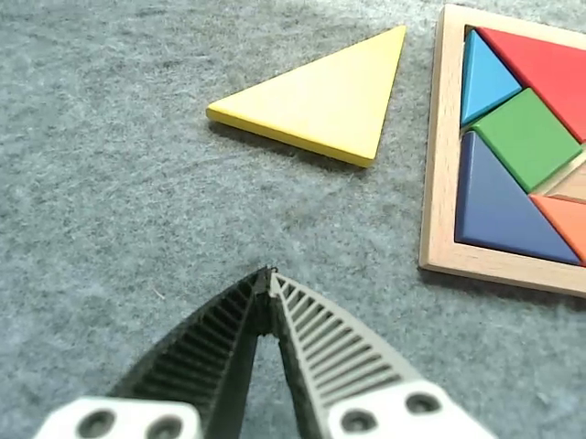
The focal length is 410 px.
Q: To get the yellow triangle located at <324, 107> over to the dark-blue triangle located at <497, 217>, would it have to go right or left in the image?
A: right
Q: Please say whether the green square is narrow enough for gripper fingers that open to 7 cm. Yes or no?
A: yes
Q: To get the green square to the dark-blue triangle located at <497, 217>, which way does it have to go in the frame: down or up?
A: down
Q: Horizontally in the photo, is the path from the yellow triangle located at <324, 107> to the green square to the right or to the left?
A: right
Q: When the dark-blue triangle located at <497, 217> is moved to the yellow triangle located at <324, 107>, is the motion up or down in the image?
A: up
